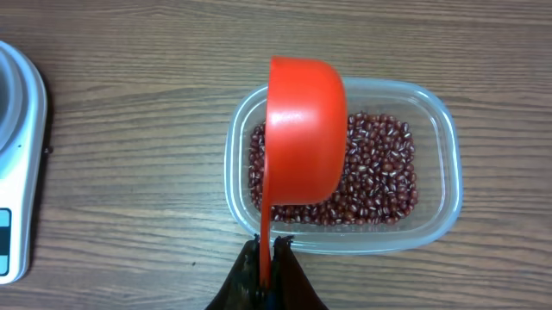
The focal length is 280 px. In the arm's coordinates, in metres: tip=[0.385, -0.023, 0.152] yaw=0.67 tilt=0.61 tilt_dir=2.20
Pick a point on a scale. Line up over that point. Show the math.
Scale: pixel (23, 107)
Going straight down, the gripper lands at: (270, 227)
Error right in the image ≈ -0.216 m
Error up in the image ≈ 0.100 m
Image right, in the arm's axes = (cos(yaw), sin(yaw)) = (cos(0.67), sin(0.67)) = (0.784, 0.621)
Image up, in the arm's axes = (-sin(yaw), cos(yaw)) = (-0.621, 0.784)
Move = error right · image right + error up · image up = -0.216 · (0.784, 0.621) + 0.100 · (-0.621, 0.784) = (-0.231, -0.056) m
New position = tip + move = (0.385, -0.023) + (-0.231, -0.056) = (0.154, -0.079) m
Distance to move = √((-0.231)² + (-0.056)²) = 0.238 m
Lined up before the move (within 0.02 m)? 0.238 ≥ 0.02, so no
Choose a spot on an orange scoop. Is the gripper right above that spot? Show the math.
Orange scoop: pixel (305, 130)
Going straight down, the gripper lands at: (270, 227)
Error right in the image ≈ 0.011 m
Error up in the image ≈ 0.041 m
Image right, in the arm's axes = (cos(yaw), sin(yaw)) = (cos(0.67), sin(0.67)) = (0.784, 0.621)
Image up, in the arm's axes = (-sin(yaw), cos(yaw)) = (-0.621, 0.784)
Move = error right · image right + error up · image up = 0.011 · (0.784, 0.621) + 0.041 · (-0.621, 0.784) = (-0.017, 0.039) m
New position = tip + move = (0.385, -0.023) + (-0.017, 0.039) = (0.368, 0.016) m
Distance to move = √((-0.017)² + 0.039²) = 0.043 m
Lined up (within 0.02 m)? 0.043 ≥ 0.02, so no
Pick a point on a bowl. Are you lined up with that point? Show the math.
Bowl: pixel (395, 98)
Going straight down, the gripper lands at: (270, 227)
Error right in the image ≈ 0.092 m
Error up in the image ≈ 0.094 m
Image right, in the arm's axes = (cos(yaw), sin(yaw)) = (cos(0.67), sin(0.67)) = (0.784, 0.621)
Image up, in the arm's axes = (-sin(yaw), cos(yaw)) = (-0.621, 0.784)
Move = error right · image right + error up · image up = 0.092 · (0.784, 0.621) + 0.094 · (-0.621, 0.784) = (0.014, 0.131) m
New position = tip + move = (0.385, -0.023) + (0.014, 0.131) = (0.399, 0.108) m
Distance to move = √(0.014² + 0.131²) = 0.132 m
Lined up (within 0.02 m)? 0.132 ≥ 0.02, so no
